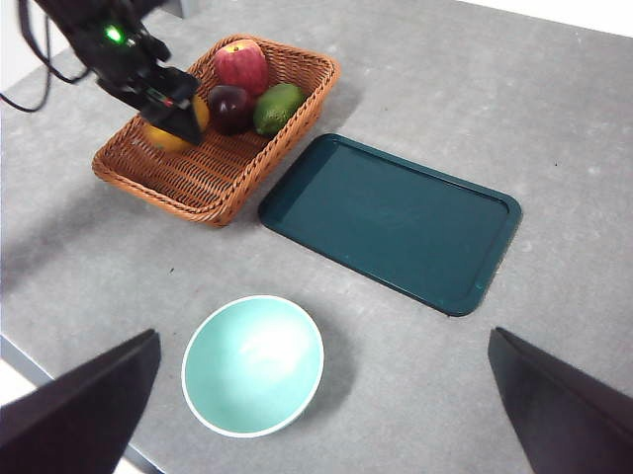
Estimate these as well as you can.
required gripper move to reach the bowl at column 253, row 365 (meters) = left by 0.069 / down by 0.201 / forward by 0.252
